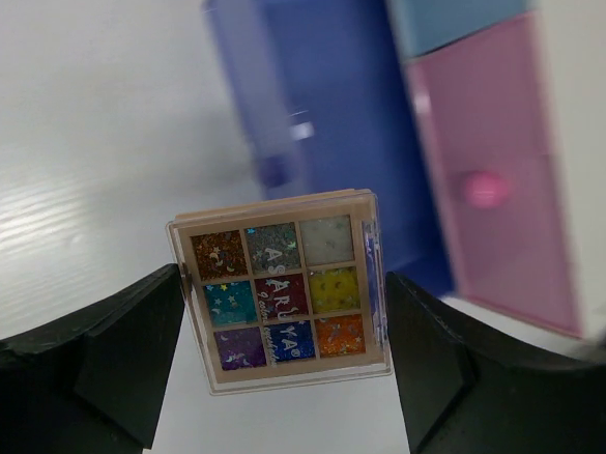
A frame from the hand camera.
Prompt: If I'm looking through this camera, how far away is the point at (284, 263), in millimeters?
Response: 136 millimeters.

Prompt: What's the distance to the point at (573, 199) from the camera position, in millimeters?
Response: 183 millimeters.

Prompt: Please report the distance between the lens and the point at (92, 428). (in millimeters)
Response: 83 millimeters.

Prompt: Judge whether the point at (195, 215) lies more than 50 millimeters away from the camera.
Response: Yes.

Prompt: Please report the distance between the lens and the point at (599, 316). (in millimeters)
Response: 199 millimeters.

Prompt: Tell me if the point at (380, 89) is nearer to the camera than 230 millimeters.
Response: No.

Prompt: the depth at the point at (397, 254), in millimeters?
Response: 333 millimeters.

